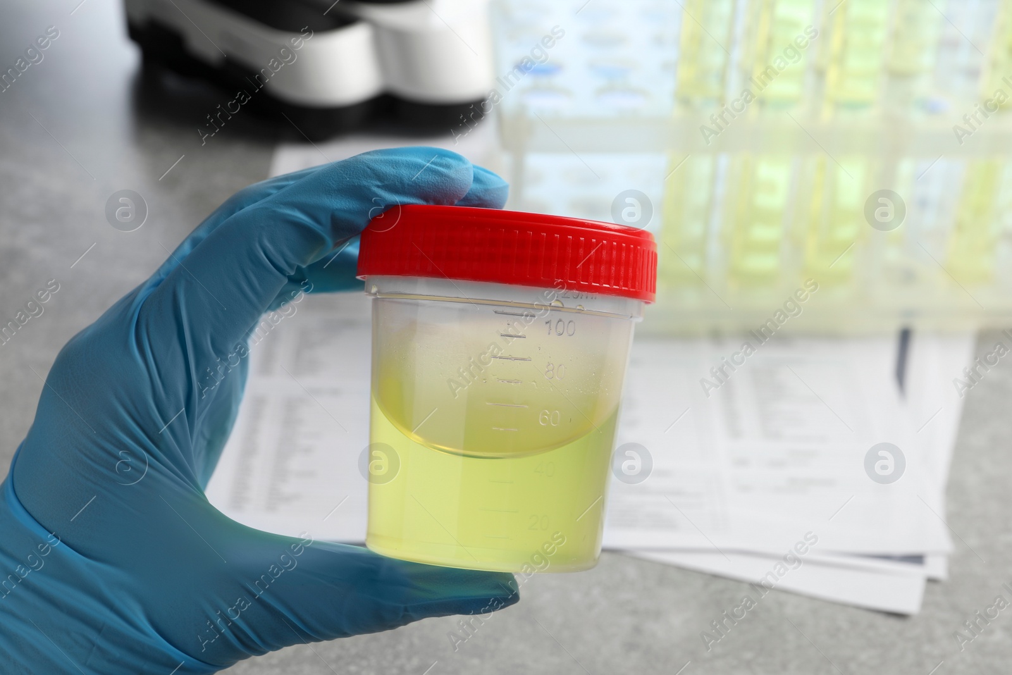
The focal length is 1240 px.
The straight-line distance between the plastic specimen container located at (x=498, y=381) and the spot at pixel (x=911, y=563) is 7 inches.
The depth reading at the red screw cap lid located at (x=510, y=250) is 10 inches.
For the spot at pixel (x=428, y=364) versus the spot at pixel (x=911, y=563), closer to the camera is the spot at pixel (x=428, y=364).
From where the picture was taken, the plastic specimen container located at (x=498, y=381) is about 10 inches away.
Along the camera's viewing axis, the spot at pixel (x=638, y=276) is 10 inches out.
